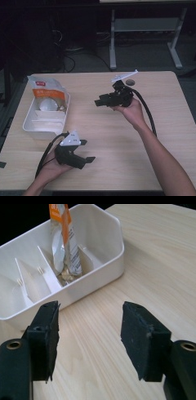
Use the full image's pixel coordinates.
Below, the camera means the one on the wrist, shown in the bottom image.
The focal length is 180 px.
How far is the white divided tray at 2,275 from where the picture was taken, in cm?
33.5 centimetres
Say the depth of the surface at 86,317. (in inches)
11.0 inches
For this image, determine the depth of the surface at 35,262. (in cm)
35.3 centimetres
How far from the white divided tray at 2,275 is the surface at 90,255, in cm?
18.5 centimetres
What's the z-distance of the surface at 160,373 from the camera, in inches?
3.1 inches
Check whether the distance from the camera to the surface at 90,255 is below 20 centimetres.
No
